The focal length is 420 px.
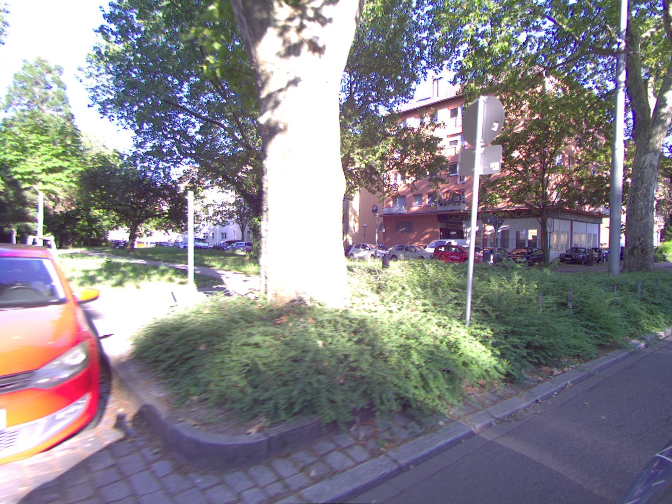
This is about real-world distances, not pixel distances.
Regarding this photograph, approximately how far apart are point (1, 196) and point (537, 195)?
138 ft

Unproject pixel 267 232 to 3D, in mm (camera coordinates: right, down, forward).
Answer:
(-866, -238, 5235)

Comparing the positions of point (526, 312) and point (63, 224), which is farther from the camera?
point (63, 224)

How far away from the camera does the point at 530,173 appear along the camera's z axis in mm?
33462

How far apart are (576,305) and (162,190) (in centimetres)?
3913

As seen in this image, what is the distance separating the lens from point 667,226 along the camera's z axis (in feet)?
198

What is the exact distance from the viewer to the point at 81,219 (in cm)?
4810

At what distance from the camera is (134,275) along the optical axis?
1268 cm

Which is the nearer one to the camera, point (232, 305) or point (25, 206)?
point (232, 305)

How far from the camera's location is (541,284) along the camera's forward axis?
21.3 ft

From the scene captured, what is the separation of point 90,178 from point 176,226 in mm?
8623

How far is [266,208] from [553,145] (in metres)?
31.2

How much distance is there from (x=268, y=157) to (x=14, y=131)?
12.9m

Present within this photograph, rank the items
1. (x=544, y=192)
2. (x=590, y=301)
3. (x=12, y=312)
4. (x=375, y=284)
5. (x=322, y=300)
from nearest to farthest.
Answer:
1. (x=12, y=312)
2. (x=322, y=300)
3. (x=590, y=301)
4. (x=375, y=284)
5. (x=544, y=192)

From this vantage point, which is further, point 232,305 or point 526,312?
point 526,312

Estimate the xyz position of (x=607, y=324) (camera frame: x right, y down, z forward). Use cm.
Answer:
(438, 112, 676)

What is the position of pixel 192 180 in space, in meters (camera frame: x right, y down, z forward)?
(-12.78, -6.12, 36.98)

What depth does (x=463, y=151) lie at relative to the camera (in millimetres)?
5347

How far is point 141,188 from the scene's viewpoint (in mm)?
36918

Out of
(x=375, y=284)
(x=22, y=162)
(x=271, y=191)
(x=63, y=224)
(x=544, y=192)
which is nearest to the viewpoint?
(x=271, y=191)

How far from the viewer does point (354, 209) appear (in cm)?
5461

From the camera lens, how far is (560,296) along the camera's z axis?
21.5ft

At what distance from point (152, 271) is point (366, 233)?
1717 inches
